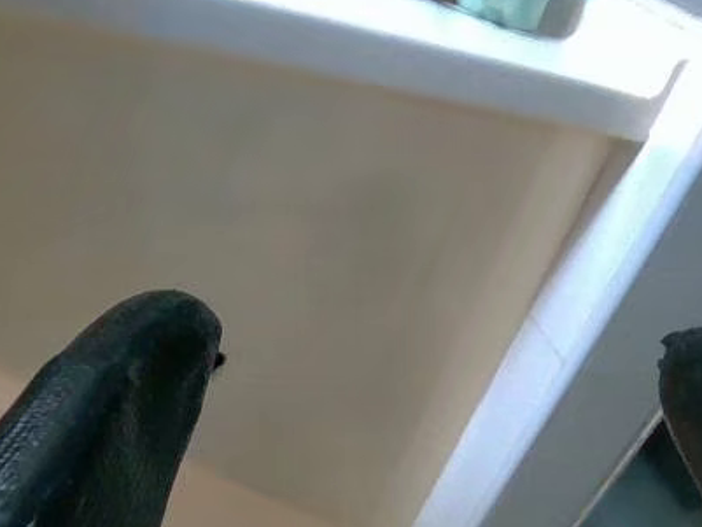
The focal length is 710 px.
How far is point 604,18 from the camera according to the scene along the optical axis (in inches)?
20.40

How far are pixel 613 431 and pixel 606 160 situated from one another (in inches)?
9.90

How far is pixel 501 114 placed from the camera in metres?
0.450

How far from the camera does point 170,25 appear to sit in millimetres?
350

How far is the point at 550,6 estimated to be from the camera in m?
0.537

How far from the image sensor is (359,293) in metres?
0.524

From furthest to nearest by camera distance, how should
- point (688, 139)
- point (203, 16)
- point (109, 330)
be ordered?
point (688, 139), point (203, 16), point (109, 330)

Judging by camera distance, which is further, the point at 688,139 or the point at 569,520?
the point at 569,520

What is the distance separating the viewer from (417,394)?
629 mm

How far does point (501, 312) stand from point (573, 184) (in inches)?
5.07

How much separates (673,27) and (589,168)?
109mm

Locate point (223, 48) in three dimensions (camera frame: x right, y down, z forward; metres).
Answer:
(-0.065, -0.109, 0.363)

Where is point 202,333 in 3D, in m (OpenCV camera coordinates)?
(-0.020, 0.009, 0.097)

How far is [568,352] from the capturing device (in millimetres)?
558

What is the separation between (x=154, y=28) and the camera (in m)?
0.349

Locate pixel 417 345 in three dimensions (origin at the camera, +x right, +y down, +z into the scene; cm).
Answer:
(5.5, 6.8, 58.6)

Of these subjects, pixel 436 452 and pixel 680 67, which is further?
pixel 436 452

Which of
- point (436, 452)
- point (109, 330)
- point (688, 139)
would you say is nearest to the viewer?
point (109, 330)

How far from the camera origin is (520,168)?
1.598 ft

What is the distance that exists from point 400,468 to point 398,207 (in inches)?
12.84

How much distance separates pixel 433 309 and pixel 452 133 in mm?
163

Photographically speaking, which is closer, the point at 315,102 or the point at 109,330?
the point at 109,330

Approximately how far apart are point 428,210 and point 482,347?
17.5 cm
